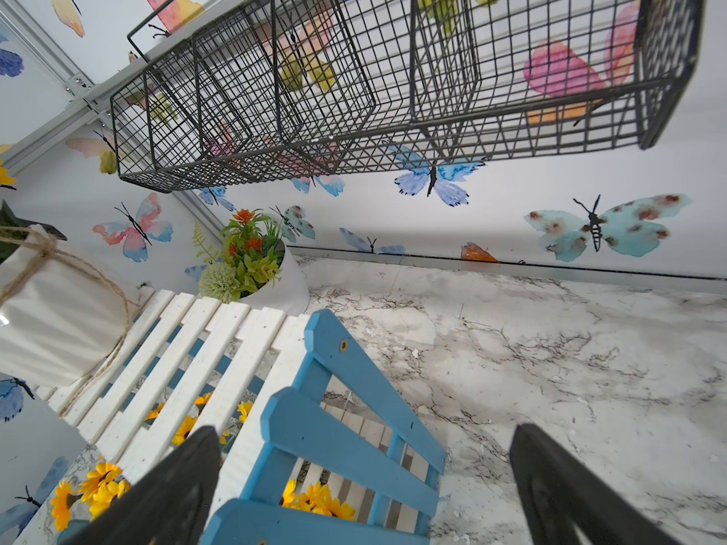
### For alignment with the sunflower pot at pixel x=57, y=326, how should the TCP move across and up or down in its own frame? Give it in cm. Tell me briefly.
The gripper should go 20.2 centimetres left and 3.4 centimetres down.

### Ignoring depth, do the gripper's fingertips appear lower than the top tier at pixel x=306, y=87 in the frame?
Yes.

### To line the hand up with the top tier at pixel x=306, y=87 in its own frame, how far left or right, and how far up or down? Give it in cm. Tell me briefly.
The gripper should go 7.2 centimetres left and 10.9 centimetres up.

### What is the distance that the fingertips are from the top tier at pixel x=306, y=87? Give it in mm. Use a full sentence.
Measured at the fingertips, my distance to the top tier at pixel x=306, y=87 is 415 millimetres.

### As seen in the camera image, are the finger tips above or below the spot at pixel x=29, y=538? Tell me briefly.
The finger tips appear above the spot at pixel x=29, y=538 in the camera image.

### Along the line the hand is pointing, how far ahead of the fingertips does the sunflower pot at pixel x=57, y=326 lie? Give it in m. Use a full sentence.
Moving straight along its axis, the tool tip reaches the level of the sunflower pot at pixel x=57, y=326 after 0.102 metres.

